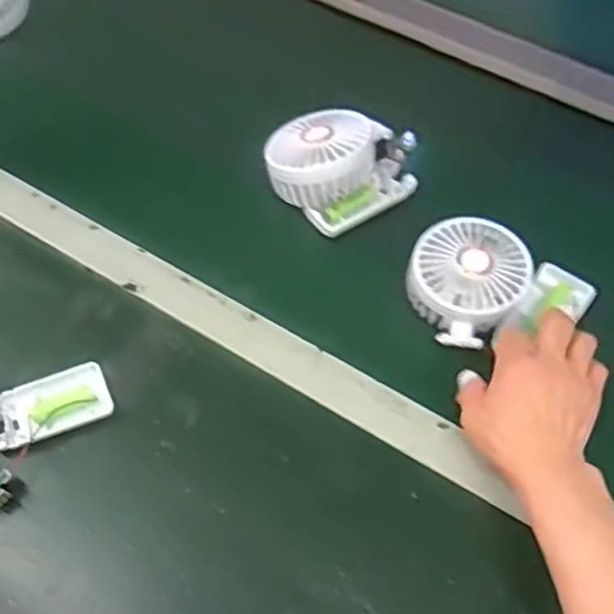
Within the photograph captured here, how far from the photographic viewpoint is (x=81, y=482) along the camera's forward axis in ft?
1.414

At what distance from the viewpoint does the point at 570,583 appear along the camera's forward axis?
35.3cm

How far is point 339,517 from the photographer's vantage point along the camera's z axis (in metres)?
0.435

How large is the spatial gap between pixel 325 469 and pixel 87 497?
174 millimetres

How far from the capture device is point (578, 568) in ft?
1.160

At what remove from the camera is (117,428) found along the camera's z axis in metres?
0.457

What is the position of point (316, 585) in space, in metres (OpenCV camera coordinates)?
(0.008, 0.189, 0.405)

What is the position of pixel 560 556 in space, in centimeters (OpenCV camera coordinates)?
(14.1, 14.4, 36.3)

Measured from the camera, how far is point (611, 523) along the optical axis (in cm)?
36.4

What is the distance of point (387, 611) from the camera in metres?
0.402

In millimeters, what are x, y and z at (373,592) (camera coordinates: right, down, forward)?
(46, 193, 408)

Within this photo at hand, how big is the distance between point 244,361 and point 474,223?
20.9cm

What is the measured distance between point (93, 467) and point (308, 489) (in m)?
0.159

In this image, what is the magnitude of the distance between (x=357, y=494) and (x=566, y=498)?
13.2 cm

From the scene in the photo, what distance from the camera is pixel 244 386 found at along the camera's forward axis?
0.487 meters

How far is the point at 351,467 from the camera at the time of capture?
0.459 metres

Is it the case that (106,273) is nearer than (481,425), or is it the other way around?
(481,425)

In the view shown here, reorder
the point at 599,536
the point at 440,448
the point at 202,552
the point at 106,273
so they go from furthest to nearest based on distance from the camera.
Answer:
the point at 106,273, the point at 440,448, the point at 202,552, the point at 599,536

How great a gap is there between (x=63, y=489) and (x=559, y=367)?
353mm

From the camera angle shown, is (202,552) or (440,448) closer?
(202,552)

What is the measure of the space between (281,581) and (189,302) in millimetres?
235

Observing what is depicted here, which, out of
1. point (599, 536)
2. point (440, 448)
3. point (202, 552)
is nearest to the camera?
point (599, 536)
